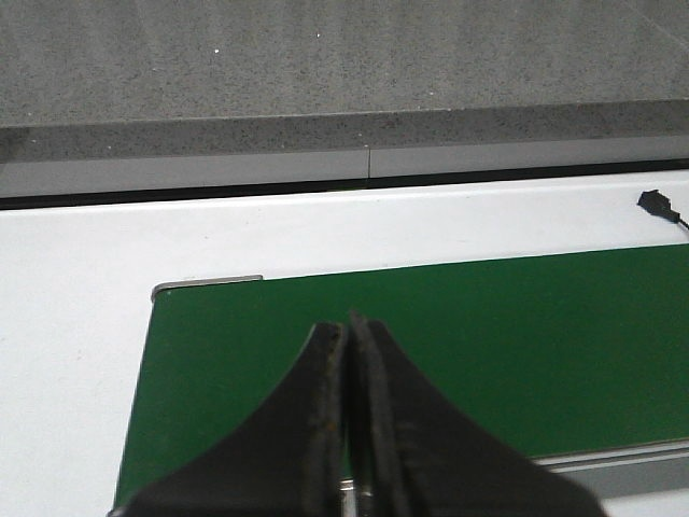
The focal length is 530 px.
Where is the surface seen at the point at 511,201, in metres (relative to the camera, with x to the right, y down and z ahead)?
(0.176, -0.035, 0.561)

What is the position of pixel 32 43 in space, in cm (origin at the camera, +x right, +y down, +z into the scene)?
(-35.1, -21.4, 59.7)

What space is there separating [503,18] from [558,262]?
0.326m

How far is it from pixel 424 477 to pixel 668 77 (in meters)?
0.631

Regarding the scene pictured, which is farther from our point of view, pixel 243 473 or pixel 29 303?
pixel 29 303

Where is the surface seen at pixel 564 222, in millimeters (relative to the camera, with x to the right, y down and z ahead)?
(221, -12, 536)

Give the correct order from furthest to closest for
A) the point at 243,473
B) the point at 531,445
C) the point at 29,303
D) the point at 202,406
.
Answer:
the point at 29,303, the point at 202,406, the point at 531,445, the point at 243,473

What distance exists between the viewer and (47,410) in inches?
15.18

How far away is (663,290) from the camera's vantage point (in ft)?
1.238

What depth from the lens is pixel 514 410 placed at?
1.019 ft

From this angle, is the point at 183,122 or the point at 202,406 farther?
the point at 183,122

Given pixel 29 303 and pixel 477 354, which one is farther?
pixel 29 303

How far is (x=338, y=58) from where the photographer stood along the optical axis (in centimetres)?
60.5

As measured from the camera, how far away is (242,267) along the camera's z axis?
0.492 m

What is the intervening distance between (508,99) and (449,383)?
32.2cm

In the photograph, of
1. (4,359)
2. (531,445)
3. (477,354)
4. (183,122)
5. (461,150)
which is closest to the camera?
(531,445)

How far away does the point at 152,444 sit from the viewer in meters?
0.299

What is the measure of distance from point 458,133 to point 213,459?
20.19 inches

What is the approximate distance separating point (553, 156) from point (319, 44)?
0.292 meters

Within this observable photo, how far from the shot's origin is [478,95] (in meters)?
0.539

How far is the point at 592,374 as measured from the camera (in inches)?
12.91

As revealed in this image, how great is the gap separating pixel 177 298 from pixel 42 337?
0.146 m

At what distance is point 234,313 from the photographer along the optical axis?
366mm
